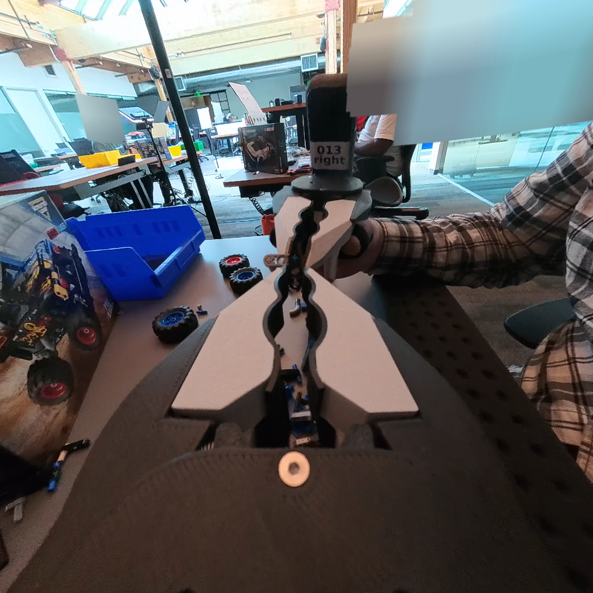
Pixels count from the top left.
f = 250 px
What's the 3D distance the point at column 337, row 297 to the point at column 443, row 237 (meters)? ~0.309 m
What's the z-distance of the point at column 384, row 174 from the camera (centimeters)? ~170.2 cm
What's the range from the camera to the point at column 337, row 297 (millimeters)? ~106 mm
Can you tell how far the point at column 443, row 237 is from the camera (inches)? ~13.4 in
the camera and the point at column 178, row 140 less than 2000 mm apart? No
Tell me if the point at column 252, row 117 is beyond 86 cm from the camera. Yes
